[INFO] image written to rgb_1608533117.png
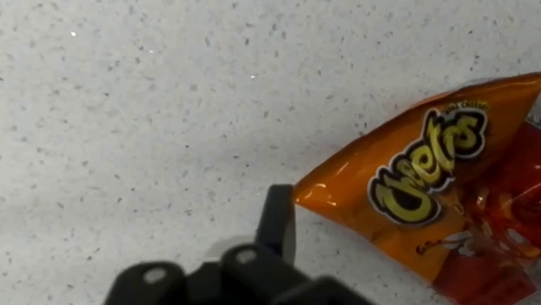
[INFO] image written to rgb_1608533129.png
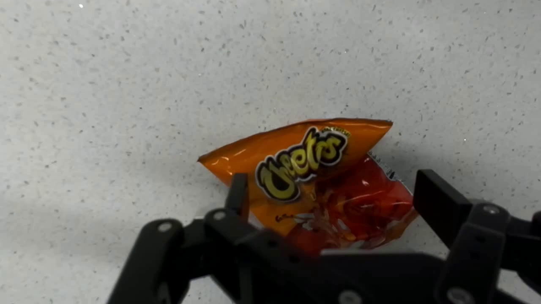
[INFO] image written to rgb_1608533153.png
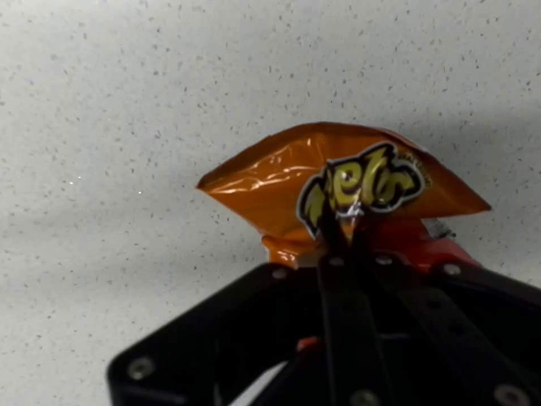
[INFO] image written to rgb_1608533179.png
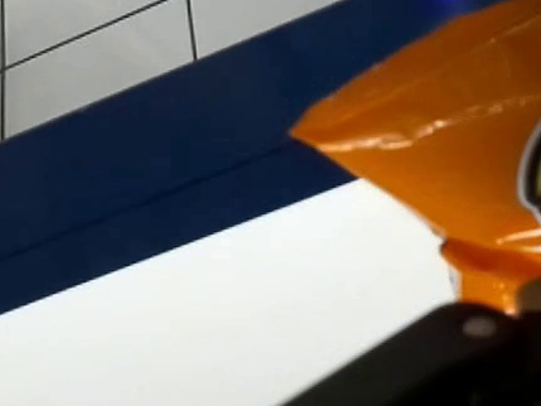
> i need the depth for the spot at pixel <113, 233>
~33.7 centimetres
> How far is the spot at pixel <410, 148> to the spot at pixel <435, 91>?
~1.0 centimetres
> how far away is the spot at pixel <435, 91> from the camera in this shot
~14.8 centimetres
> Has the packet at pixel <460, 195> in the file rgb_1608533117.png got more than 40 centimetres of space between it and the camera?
No
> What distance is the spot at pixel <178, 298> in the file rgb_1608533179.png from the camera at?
~35.5 centimetres
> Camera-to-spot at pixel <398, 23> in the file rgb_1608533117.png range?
~22.5 centimetres
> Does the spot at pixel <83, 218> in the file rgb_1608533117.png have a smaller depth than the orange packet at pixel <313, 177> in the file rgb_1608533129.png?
No
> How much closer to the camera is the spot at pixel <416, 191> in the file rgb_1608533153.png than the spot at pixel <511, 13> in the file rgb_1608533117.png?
7.1 centimetres
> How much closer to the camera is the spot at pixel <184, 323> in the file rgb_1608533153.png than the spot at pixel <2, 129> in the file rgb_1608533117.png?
16.1 centimetres
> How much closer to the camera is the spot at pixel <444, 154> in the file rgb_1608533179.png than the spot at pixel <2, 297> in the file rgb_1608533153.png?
15.7 centimetres
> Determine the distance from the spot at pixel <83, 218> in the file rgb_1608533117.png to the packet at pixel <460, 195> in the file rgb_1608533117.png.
~18.2 centimetres
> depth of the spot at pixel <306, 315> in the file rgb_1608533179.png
~38.8 centimetres
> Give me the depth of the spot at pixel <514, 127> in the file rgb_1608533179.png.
~14.3 centimetres
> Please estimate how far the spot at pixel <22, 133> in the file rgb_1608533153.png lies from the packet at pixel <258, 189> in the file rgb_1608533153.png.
~19.9 centimetres
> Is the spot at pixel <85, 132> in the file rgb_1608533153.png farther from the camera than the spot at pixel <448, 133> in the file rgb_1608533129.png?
Yes
